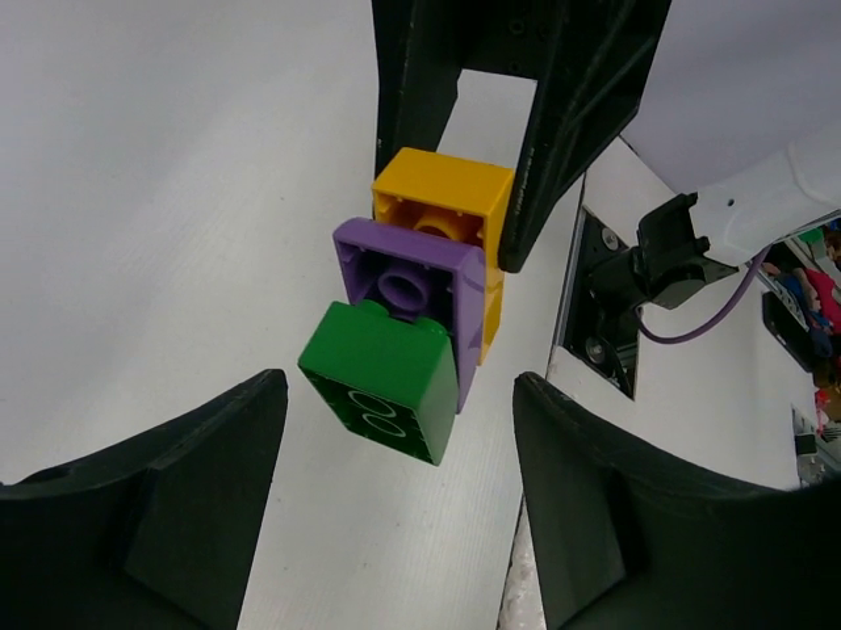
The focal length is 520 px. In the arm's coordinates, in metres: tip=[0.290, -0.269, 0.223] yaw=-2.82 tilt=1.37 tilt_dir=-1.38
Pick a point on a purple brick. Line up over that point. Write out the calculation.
Purple brick: at (410, 292)
Going straight down, the gripper lands at: (396, 381)
Gap right in the image ~ -0.015 m, after correcting for the viewing angle (in raw pixels, the point is right of the landing spot)
Gap up in the image ~ 0.011 m
Image right, in the arm's axes = (cos(yaw), sin(yaw)) = (cos(-2.82), sin(-2.82)) = (-0.949, -0.316)
Image up, in the arm's axes = (-sin(yaw), cos(yaw)) = (0.316, -0.949)
Move = gap right * image right + gap up * image up = -0.015 * (-0.949, -0.316) + 0.011 * (0.316, -0.949) = (0.018, -0.006) m
Goal = tip + move = (0.290, -0.269) + (0.018, -0.006) = (0.308, -0.275) m
Length of the move = sqrt(0.018**2 + (-0.006)**2) = 0.019 m
Lined up already (within 0.02 m)? 0.019 < 0.02, so yes
